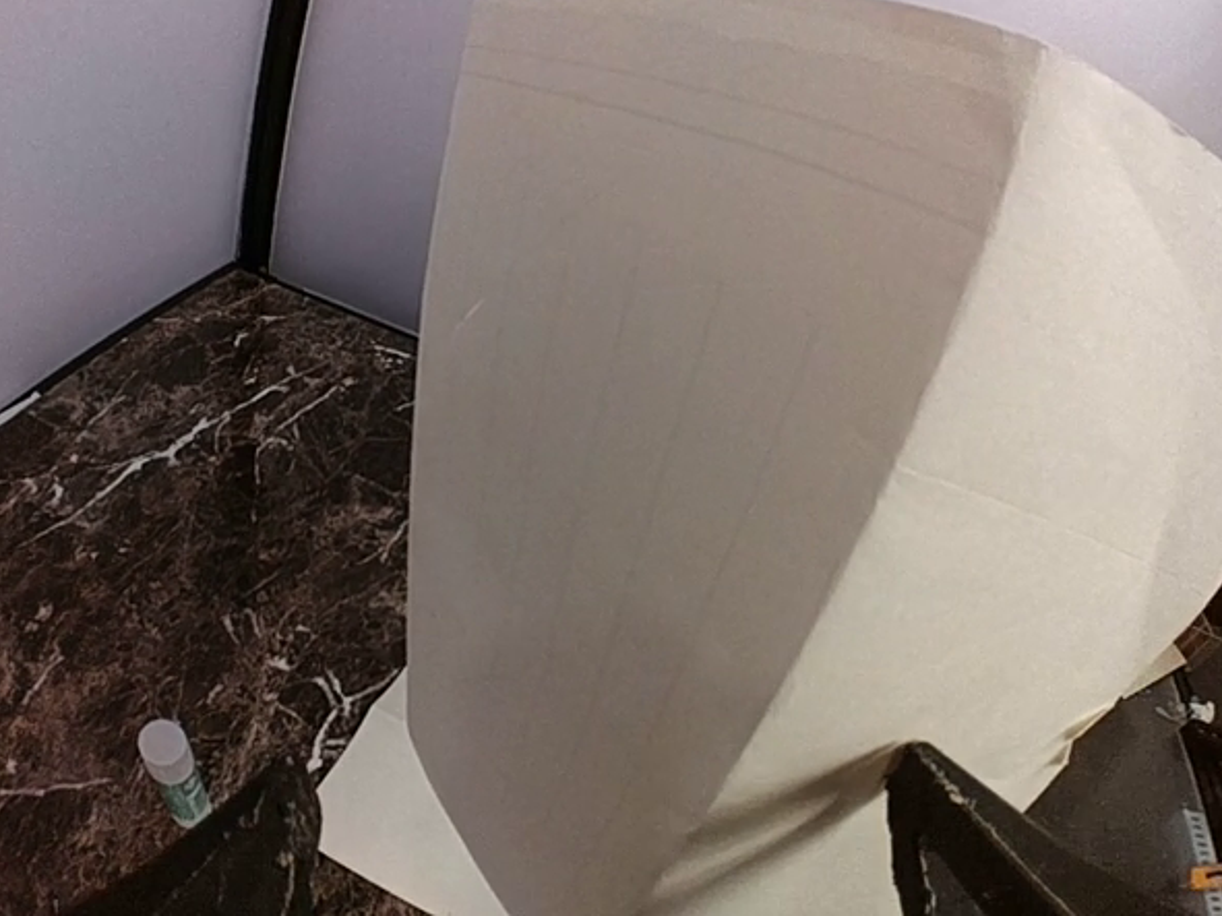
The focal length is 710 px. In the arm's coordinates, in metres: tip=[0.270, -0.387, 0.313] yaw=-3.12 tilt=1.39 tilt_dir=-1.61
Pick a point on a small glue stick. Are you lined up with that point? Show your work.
Small glue stick: at (164, 749)
Spot straight below the gripper: below the picture
Gap right in the picture ≈ -0.133 m
Gap up in the picture ≈ 0.078 m
Picture right, in the arm's axes = (cos(yaw), sin(yaw)) = (cos(-3.12), sin(-3.12)) = (-1.000, -0.022)
Picture up, in the arm's axes = (-sin(yaw), cos(yaw)) = (0.022, -1.000)
Move = gap right · picture right + gap up · picture up = -0.133 · (-1.000, -0.022) + 0.078 · (0.022, -1.000) = (0.135, -0.075) m
New position = tip + move = (0.270, -0.387) + (0.135, -0.075) = (0.405, -0.462) m
Distance to move = √(0.135² + (-0.075)²) = 0.154 m
Lined up (within 0.02 m)? 0.154 ≥ 0.02, so no
